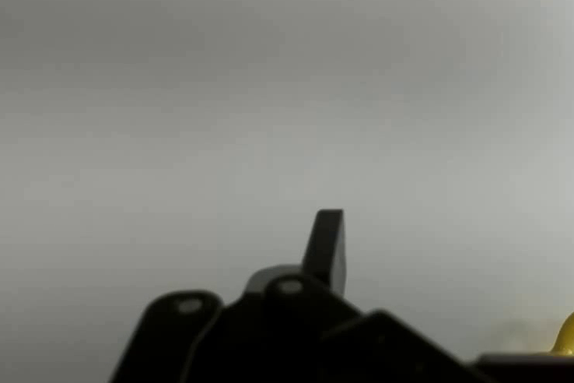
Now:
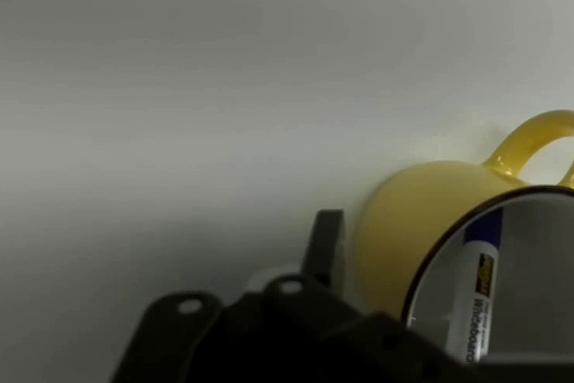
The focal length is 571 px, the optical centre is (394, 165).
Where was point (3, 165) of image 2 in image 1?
out of view
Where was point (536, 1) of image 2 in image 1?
[546, 229]
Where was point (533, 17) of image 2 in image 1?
[548, 239]
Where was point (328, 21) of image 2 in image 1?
[433, 297]
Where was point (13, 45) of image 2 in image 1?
out of view
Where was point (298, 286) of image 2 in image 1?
on the gripper
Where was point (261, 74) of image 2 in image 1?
hidden
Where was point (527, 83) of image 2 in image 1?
[561, 280]
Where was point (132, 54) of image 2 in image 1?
hidden
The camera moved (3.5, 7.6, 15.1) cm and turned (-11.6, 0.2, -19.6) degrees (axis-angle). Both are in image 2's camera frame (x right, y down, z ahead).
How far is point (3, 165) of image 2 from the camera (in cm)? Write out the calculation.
In image 1: out of view, so can't triangulate
Depth ~ 21.4 cm
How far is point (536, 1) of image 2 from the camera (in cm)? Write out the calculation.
In image 1: (546, 229)
Lens distortion: small
Corrected for the turn = (546, 229) rotated by (11.6, -0.2, 19.6) degrees = (532, 162)
Parallax in y = 162 - 1 = 161 px
Pixels from centre = 162 - 165 = -3 px
Depth = (focal length * move down - pixels from centre * move ahead) / parallax = (571 * 7.6 - (-3) * 15.1) / 161 = (4339.6 - (-45.3)) / 161 = 4384.9 / 161 = 27.2 cm
